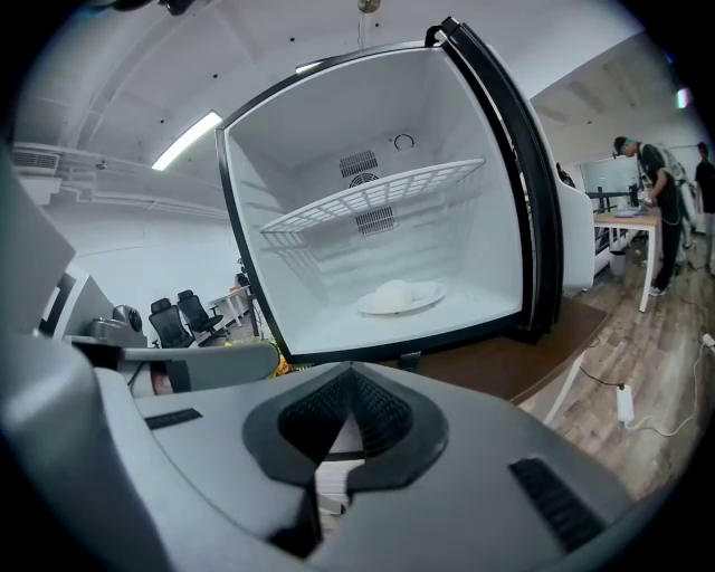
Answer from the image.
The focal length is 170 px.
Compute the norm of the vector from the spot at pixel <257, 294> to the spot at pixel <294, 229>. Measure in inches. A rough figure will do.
6 inches
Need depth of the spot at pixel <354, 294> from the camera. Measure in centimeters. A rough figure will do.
45 centimeters
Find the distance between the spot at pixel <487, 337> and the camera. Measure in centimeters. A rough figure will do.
22 centimeters
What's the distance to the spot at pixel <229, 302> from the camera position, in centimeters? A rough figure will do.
294 centimeters
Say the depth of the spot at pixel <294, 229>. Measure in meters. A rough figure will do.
0.34 meters
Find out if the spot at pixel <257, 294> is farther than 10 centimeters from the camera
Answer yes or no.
yes
